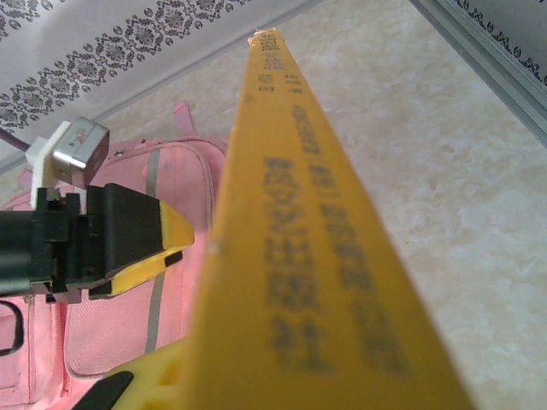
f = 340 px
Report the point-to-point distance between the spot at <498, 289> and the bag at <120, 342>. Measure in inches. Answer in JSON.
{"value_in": 13.5}
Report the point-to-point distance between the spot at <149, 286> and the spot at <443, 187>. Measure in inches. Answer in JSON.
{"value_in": 12.5}
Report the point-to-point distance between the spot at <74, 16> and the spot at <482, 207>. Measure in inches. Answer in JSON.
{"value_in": 24.5}
